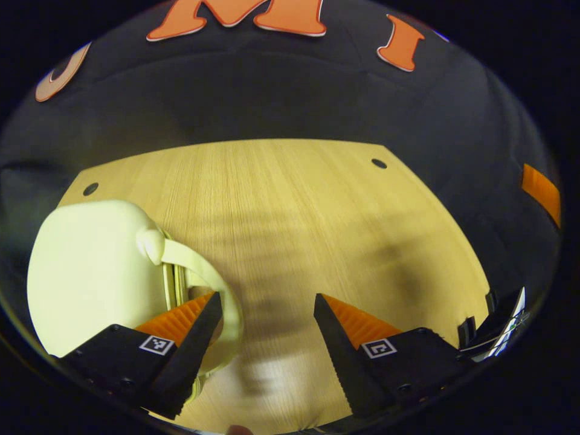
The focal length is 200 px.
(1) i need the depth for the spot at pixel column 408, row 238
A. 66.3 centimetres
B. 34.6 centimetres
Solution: B. 34.6 centimetres
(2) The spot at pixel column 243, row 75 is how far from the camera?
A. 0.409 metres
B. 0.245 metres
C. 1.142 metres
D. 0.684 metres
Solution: B. 0.245 metres
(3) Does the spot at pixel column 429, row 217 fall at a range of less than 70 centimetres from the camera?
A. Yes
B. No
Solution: A. Yes
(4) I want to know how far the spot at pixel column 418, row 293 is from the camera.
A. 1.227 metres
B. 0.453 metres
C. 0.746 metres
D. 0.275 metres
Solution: D. 0.275 metres
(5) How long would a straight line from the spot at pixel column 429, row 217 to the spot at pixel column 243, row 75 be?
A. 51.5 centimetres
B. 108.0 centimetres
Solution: A. 51.5 centimetres
